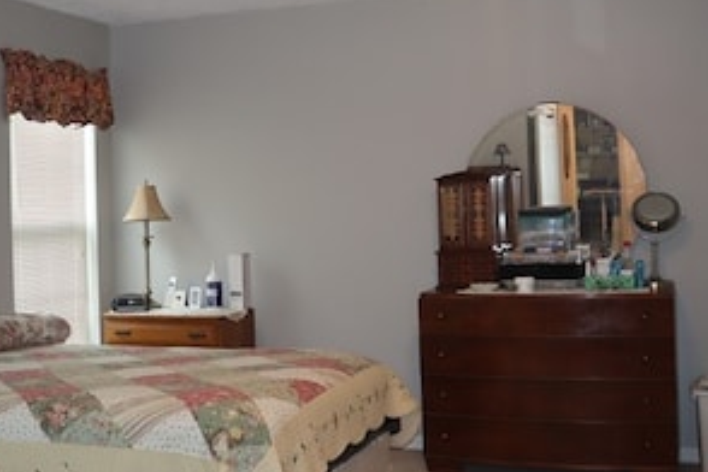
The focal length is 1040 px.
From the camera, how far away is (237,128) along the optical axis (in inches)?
241

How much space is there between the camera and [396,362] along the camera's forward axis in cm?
587

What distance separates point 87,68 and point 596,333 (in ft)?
10.7

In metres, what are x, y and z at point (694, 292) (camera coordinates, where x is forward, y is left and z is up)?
(5.49, -1.71, -0.28)

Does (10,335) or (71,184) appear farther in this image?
(71,184)

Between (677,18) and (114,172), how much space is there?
10.9 ft

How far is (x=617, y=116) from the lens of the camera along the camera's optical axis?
5554mm

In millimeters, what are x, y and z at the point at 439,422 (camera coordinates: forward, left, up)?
(5267, -413, -923)

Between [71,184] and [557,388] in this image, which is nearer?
[557,388]

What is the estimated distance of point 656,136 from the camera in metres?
5.51

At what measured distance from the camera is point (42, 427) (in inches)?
134

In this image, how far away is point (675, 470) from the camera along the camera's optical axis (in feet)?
16.5

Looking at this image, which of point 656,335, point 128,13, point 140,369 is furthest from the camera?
point 128,13

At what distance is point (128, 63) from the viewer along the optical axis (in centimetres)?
630

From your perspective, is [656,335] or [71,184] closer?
[656,335]

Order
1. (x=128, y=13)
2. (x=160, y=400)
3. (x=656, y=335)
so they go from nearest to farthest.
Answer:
1. (x=160, y=400)
2. (x=656, y=335)
3. (x=128, y=13)

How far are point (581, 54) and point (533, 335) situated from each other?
5.05 ft

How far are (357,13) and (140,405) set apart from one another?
312 centimetres

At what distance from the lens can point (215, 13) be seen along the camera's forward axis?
604 cm

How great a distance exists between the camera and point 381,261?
589cm

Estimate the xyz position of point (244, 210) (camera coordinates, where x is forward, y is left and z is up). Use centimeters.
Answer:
(612, 65, 15)

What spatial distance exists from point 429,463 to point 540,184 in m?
1.57

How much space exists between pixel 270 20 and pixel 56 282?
1975 millimetres
